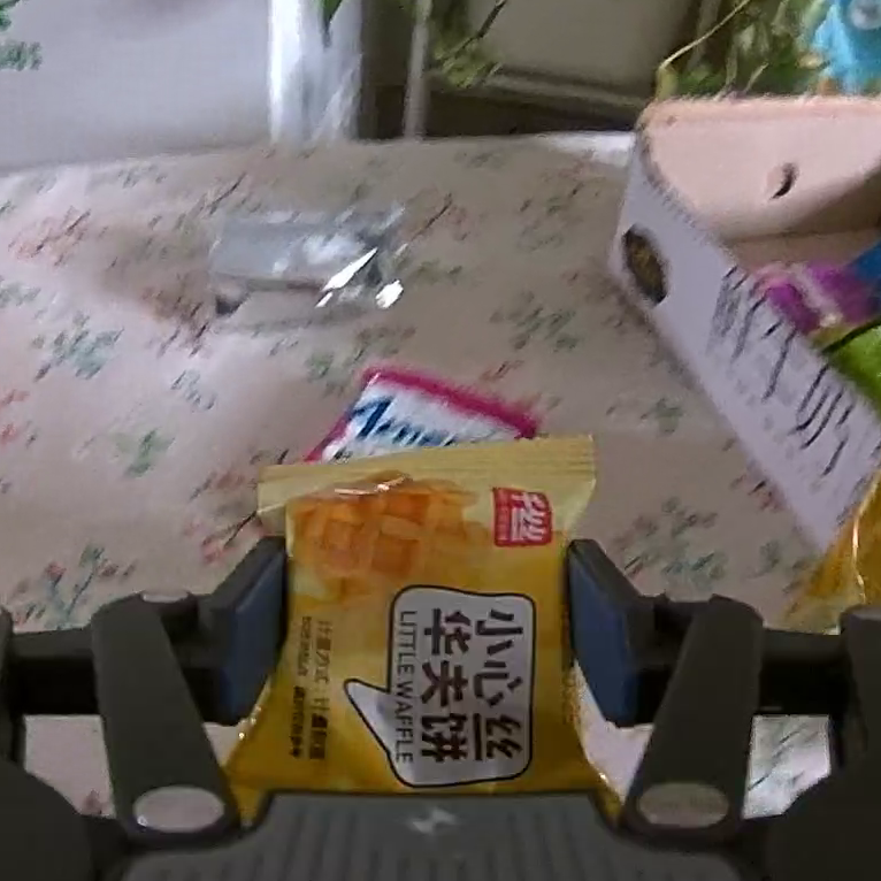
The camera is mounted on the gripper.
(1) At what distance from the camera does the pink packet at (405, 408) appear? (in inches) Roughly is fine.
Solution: 12 inches
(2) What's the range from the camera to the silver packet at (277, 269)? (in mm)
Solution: 345 millimetres
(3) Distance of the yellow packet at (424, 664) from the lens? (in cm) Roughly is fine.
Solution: 13 centimetres
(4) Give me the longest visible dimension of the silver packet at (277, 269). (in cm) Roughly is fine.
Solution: 8 centimetres
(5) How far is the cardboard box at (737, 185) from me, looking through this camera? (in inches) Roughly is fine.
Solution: 16 inches
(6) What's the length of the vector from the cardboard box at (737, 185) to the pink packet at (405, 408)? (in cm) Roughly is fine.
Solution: 21 centimetres
